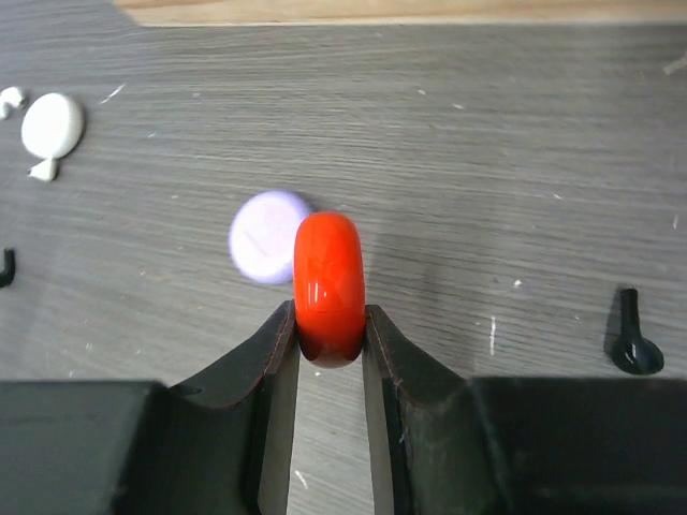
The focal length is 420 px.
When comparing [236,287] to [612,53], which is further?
[236,287]

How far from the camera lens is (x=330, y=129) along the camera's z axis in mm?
232

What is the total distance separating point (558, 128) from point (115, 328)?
27.4 cm

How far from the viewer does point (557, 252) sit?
0.581 ft

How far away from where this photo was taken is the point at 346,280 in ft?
0.382

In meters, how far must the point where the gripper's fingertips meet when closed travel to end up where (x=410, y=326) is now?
0.060

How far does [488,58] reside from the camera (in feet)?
0.668

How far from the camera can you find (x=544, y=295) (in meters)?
0.176

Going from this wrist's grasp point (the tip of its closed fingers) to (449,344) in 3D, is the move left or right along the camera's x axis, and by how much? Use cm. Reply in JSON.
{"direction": "right", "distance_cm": 5.2}

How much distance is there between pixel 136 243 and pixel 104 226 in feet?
0.115

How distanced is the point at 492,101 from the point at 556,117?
0.098ft

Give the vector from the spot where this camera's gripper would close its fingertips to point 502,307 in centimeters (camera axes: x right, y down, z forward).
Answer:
(7.4, 0.2, 3.2)

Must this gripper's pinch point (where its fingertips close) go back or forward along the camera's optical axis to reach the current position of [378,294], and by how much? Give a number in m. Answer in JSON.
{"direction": "forward", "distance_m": 0.055}

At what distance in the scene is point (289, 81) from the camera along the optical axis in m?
0.248

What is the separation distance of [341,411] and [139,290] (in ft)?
0.501

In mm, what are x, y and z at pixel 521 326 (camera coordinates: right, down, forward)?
(78, 27, 178)

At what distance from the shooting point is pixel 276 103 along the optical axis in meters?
0.249

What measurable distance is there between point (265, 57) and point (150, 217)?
0.125 metres

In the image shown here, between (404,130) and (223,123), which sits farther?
(223,123)

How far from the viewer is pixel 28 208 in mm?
327

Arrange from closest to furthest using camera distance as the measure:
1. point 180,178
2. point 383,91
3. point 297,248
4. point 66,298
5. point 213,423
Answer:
point 213,423, point 297,248, point 383,91, point 180,178, point 66,298

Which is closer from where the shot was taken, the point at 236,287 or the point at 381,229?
the point at 381,229

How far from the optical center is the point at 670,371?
0.509 feet

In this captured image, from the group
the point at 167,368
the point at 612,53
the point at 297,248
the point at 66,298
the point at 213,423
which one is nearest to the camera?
the point at 213,423

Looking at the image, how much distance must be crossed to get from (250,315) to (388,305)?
3.05 inches

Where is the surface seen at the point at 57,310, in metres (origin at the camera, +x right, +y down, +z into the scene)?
(-0.196, 0.034, 0.292)

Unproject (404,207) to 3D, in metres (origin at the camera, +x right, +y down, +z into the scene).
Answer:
(0.033, -0.027, 0.207)
